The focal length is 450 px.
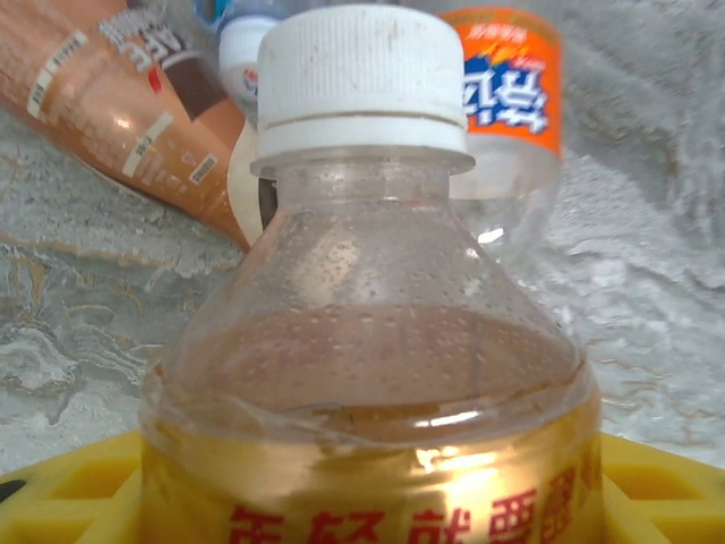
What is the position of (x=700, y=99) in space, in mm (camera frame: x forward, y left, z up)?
(273, -207, 108)

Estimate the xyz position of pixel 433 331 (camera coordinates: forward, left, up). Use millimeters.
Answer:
(66, -10, -9)

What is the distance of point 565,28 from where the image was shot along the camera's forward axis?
0.829 ft

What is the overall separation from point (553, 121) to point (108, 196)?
0.574ft

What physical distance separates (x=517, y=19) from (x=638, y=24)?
0.557ft

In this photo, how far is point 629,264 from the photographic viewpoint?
242mm

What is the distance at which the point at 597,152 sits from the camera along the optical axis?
247 millimetres

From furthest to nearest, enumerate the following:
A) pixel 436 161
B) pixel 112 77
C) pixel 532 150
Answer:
1. pixel 532 150
2. pixel 112 77
3. pixel 436 161

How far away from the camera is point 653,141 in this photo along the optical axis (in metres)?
0.258

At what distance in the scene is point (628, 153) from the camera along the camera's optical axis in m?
0.252

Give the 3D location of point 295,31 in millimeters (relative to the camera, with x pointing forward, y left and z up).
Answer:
(80, 13, 44)

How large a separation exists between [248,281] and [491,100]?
0.113 metres

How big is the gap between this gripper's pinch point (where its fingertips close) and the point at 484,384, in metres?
0.040

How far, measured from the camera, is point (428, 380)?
0.060 m

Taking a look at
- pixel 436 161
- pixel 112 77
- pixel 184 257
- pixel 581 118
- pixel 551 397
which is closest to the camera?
pixel 551 397

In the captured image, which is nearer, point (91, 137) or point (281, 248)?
point (281, 248)

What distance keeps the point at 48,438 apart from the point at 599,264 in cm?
26.2

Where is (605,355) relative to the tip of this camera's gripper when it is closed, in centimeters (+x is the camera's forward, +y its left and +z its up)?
(13.7, -12.2, -0.8)

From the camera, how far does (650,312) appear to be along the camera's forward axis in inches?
9.50

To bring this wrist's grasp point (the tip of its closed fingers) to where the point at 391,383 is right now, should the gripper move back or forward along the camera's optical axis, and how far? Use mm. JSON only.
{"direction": "back", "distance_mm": 34}

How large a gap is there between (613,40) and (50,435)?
34.4 centimetres

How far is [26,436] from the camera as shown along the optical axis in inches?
6.34

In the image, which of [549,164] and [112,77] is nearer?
[112,77]

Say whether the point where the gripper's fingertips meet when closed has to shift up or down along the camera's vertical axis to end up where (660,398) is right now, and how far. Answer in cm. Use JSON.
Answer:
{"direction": "down", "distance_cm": 3.2}

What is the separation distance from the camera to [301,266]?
0.075m

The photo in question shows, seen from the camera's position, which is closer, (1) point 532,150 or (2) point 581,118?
(1) point 532,150

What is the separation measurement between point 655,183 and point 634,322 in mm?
84
